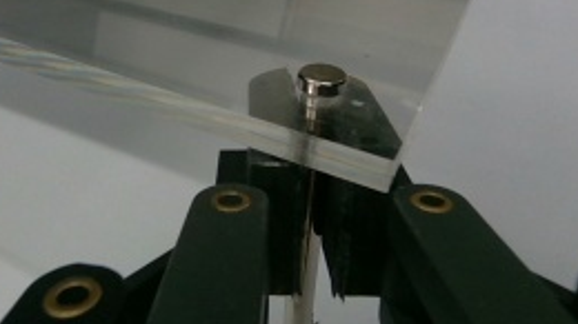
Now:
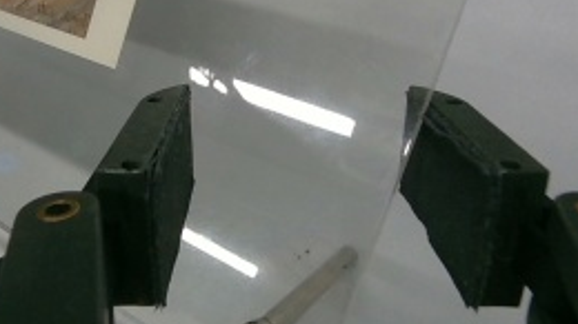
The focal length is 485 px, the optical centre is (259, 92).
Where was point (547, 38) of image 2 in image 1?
out of view
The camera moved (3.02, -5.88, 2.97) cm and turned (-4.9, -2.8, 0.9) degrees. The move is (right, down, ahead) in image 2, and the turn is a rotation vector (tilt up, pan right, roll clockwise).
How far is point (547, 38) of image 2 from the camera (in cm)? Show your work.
Same point in image 1: out of view, so can't triangulate
Depth ~ 19.3 cm
